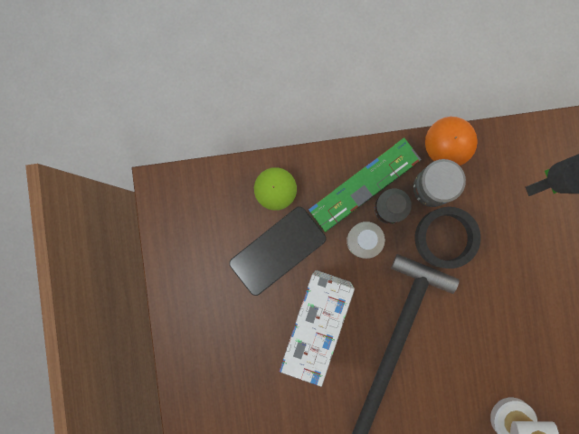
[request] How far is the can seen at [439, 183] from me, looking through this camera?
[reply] 40.6 inches
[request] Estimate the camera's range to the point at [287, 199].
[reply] 43.8 inches
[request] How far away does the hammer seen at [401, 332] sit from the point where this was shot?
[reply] 44.0 inches
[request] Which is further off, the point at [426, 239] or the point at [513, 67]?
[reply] the point at [513, 67]
